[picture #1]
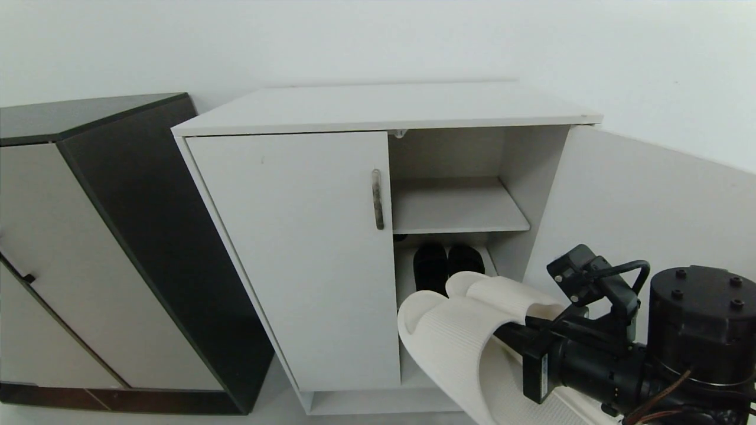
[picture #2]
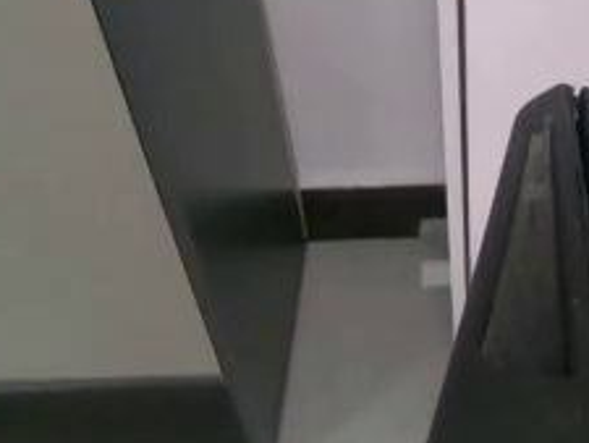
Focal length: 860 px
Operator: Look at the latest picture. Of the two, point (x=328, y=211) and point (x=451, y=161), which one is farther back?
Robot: Farther: point (x=328, y=211)
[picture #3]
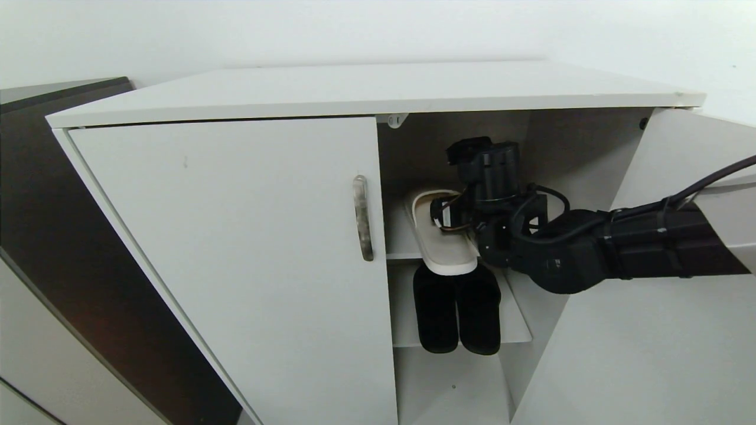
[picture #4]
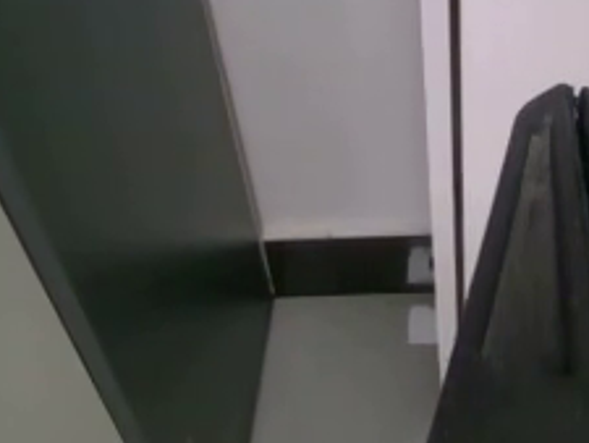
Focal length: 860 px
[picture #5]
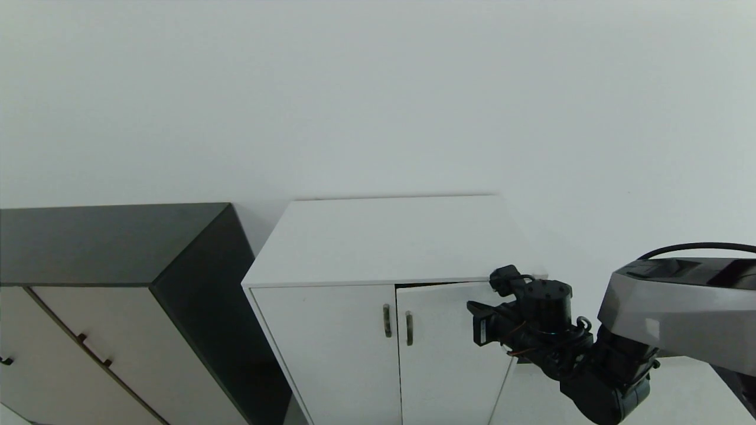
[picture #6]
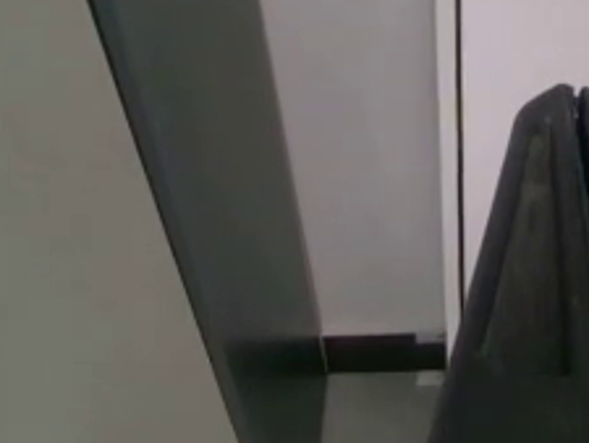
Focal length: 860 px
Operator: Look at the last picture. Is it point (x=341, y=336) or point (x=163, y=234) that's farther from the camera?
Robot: Point (x=341, y=336), it's more distant.
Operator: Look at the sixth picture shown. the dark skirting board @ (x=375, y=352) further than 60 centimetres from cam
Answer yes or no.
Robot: Yes.
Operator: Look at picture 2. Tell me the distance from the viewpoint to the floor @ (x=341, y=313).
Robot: 101.7 centimetres, roughly.
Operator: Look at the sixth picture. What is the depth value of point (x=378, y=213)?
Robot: 108.0 centimetres or so.
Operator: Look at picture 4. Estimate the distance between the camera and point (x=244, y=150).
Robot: 83.0 centimetres from the camera.
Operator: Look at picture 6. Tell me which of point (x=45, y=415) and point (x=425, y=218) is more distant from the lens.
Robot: I'd go with point (x=425, y=218).
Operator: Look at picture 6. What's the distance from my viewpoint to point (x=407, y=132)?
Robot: It's about 98.2 centimetres away.
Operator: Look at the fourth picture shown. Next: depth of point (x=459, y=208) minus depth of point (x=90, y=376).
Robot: Close to -13.1 centimetres.
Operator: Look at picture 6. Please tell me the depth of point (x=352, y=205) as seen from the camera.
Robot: Point (x=352, y=205) sits about 107.7 centimetres away.
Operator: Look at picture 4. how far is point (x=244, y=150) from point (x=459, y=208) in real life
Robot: Around 44.8 centimetres.
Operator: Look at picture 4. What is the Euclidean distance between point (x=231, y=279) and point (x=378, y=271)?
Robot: Roughly 19.5 centimetres in a straight line.
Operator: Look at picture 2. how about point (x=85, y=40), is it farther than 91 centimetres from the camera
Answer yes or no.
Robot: No.
